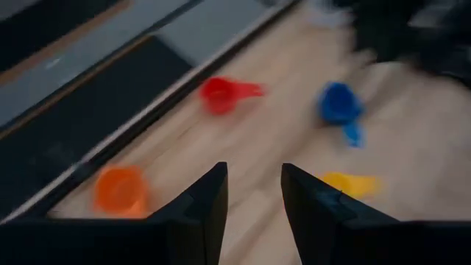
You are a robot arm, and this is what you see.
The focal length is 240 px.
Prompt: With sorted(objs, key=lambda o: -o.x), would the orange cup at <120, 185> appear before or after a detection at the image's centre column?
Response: after

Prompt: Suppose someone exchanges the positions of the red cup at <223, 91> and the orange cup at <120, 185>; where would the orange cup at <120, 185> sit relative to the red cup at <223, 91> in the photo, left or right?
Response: right

